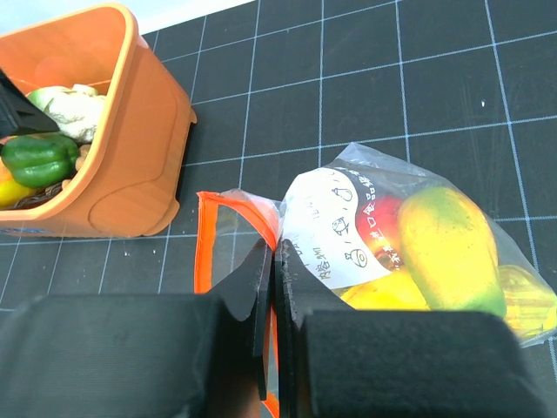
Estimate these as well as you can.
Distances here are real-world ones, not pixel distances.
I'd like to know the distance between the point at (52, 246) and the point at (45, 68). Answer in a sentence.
The actual distance between the point at (52, 246) and the point at (45, 68) is close to 28.3 centimetres.
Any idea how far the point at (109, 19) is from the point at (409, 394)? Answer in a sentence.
In the real scene, the point at (109, 19) and the point at (409, 394) are separated by 52.6 centimetres, point to point.
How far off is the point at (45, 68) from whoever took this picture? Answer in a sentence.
The z-distance from the camera to the point at (45, 68) is 53.3 centimetres.
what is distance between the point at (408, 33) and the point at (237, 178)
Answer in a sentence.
A straight line from the point at (408, 33) to the point at (237, 178) would be 29.4 centimetres long.
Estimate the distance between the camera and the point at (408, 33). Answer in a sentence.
The point at (408, 33) has a depth from the camera of 44.1 centimetres.
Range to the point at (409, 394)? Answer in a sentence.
The point at (409, 394) lies at roughly 3.1 centimetres from the camera.
